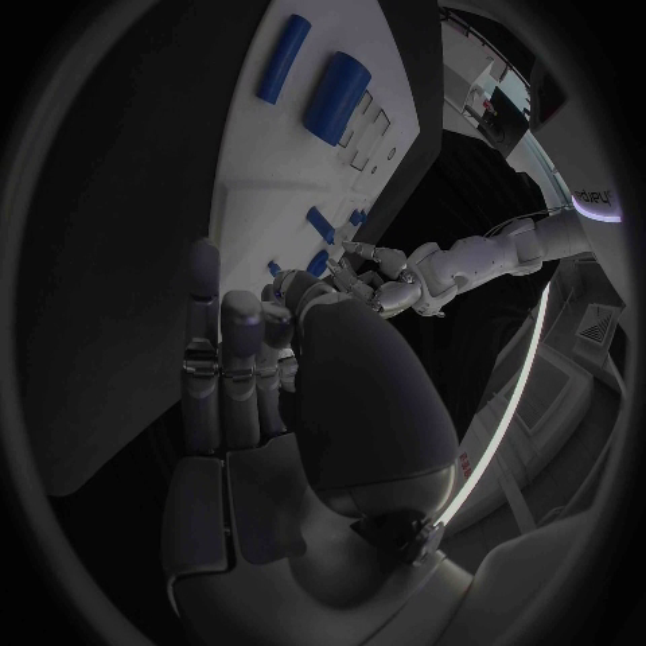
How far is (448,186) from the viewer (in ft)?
2.99

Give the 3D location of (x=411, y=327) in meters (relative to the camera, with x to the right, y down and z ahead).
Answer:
(0.486, 0.020, 0.877)

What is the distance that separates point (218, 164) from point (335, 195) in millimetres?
182

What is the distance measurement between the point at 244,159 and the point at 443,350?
1.01 m

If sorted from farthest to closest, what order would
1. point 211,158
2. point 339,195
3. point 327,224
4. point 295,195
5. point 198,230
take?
point 339,195 > point 327,224 > point 295,195 > point 198,230 > point 211,158

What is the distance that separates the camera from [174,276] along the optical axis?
12.8 centimetres

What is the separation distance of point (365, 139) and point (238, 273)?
18.6 cm

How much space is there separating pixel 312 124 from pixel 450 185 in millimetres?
1405

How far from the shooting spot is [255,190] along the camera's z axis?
12.1cm

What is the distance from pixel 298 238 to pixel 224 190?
0.418ft

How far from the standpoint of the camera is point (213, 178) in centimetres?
10.2

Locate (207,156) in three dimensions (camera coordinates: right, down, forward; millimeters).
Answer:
(-73, -88, 87)

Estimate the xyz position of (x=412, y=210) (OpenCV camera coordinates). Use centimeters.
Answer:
(56.5, -54.0, 92.3)

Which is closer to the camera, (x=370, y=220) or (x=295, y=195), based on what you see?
(x=295, y=195)

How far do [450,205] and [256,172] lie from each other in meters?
1.33

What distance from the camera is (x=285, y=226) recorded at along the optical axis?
0.19 metres

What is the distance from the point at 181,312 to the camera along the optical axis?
6.38 inches

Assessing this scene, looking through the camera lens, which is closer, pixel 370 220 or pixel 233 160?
pixel 233 160

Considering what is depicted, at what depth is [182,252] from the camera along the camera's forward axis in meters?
0.12

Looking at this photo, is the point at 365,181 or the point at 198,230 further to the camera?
the point at 365,181

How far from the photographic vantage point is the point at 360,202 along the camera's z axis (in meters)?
0.32

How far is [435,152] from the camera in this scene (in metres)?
0.46

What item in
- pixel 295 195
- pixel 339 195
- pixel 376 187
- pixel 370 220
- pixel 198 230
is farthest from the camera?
pixel 370 220
